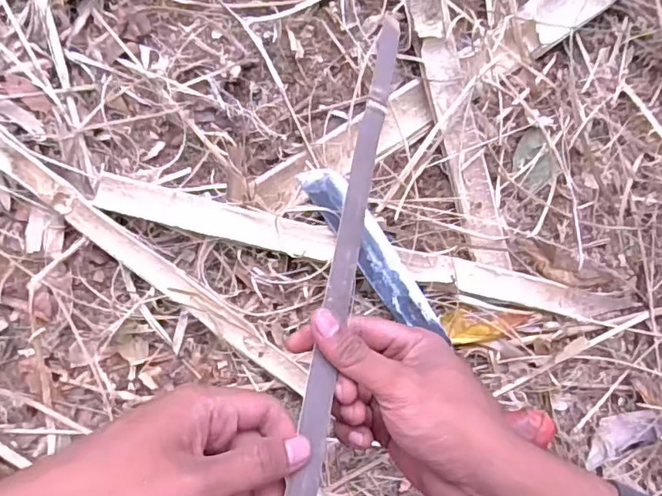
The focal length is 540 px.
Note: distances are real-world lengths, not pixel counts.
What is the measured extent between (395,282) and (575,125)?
255mm

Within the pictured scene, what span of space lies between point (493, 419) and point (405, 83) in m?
0.374

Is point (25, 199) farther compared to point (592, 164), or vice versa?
point (592, 164)

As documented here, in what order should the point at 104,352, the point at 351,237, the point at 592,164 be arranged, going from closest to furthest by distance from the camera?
1. the point at 351,237
2. the point at 104,352
3. the point at 592,164

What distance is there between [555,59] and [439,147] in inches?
6.77

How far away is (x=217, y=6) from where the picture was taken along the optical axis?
0.533 metres

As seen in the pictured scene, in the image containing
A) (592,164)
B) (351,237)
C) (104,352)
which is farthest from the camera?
(592,164)

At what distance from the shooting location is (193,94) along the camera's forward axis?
0.518 m

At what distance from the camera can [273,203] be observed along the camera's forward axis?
0.536 m

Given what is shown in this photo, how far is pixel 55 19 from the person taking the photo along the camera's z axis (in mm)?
529

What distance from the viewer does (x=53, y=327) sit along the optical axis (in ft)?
1.651

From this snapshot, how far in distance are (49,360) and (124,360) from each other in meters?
0.065

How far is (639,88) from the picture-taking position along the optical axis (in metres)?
0.582

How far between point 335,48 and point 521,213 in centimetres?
25.4

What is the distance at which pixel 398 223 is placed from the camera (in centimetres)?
55.2

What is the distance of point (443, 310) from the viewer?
1.746ft

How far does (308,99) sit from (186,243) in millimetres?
185

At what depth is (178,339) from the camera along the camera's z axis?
0.511m

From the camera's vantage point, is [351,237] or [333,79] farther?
[333,79]

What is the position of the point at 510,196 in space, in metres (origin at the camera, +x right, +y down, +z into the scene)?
(0.186, -0.052, 0.552)

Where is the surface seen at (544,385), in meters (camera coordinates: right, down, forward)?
(0.222, 0.142, 0.539)

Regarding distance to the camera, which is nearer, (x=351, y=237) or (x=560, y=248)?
(x=351, y=237)

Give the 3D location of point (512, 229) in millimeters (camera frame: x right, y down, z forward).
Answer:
(188, -18, 549)
